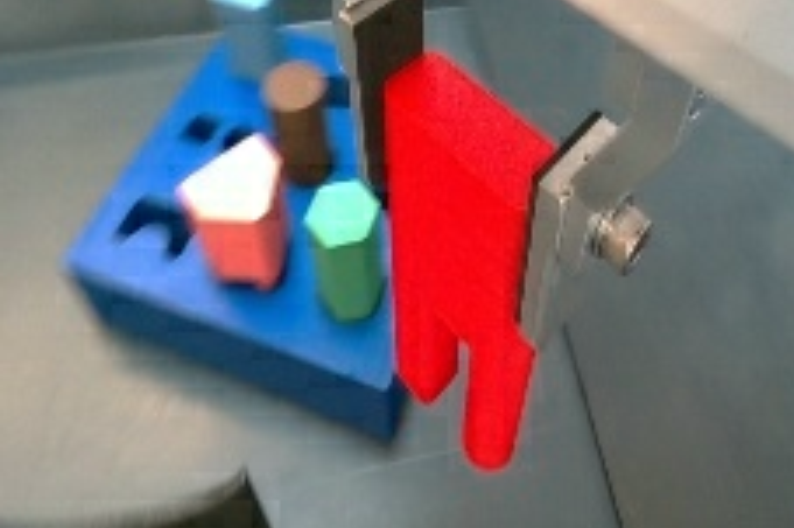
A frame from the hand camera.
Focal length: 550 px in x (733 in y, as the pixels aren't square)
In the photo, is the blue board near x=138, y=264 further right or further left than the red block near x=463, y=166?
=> left
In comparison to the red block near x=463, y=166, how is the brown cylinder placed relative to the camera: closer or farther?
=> farther
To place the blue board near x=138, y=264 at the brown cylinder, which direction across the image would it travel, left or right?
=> right
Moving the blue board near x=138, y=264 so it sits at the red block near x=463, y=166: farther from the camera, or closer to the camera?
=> closer
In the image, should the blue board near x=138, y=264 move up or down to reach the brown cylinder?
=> up
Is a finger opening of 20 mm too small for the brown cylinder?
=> Yes.
